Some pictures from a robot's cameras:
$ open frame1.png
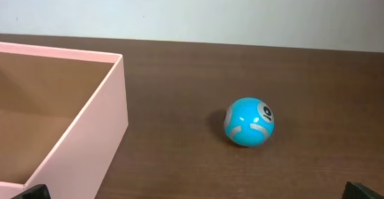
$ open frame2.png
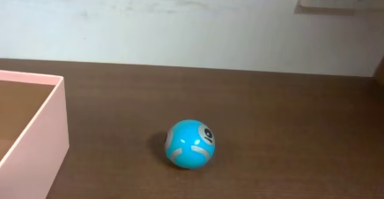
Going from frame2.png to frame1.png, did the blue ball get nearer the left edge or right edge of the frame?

right edge

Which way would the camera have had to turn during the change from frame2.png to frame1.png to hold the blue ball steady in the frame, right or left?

right

